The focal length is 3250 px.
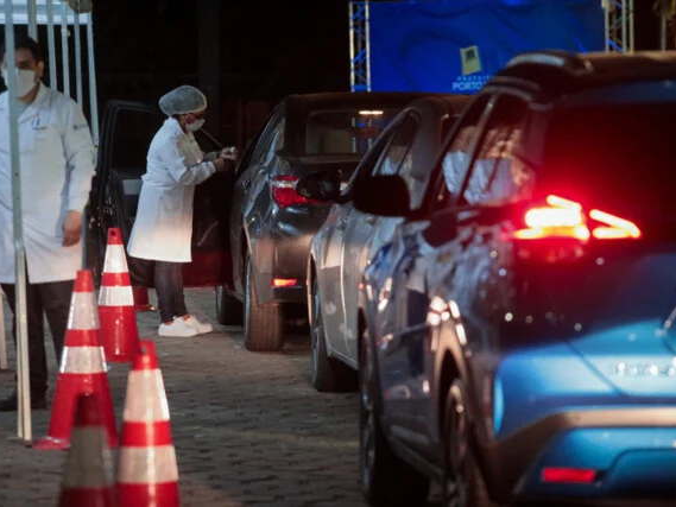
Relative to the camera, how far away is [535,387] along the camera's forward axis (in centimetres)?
850

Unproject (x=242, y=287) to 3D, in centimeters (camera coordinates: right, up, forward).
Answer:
(-64, -23, 2182)

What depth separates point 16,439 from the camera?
1490 cm

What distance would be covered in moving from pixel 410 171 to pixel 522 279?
15.7 ft

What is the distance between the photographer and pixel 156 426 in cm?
1098

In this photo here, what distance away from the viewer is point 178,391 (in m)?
18.0

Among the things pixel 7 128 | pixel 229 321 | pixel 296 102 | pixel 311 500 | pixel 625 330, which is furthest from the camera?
pixel 229 321

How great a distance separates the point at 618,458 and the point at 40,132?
795cm

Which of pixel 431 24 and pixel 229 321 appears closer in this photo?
pixel 229 321

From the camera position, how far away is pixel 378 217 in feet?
45.6

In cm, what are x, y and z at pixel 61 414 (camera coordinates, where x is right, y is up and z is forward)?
(-122, -71, 1437)

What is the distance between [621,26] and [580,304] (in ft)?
115

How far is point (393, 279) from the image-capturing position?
36.2ft

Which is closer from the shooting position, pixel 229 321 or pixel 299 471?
pixel 299 471

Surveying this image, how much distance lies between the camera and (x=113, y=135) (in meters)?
25.5

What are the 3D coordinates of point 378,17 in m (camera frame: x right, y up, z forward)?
(0.56, 3.25, 44.70)

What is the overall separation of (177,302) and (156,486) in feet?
40.4

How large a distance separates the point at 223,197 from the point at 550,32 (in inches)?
796

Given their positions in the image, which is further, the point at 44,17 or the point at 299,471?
the point at 44,17

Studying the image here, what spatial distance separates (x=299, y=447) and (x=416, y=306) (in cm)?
428

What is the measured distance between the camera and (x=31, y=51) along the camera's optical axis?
54.0 feet

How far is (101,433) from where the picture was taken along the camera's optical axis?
8.12m

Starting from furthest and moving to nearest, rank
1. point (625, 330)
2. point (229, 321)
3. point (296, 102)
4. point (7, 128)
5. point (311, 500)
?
1. point (229, 321)
2. point (296, 102)
3. point (7, 128)
4. point (311, 500)
5. point (625, 330)
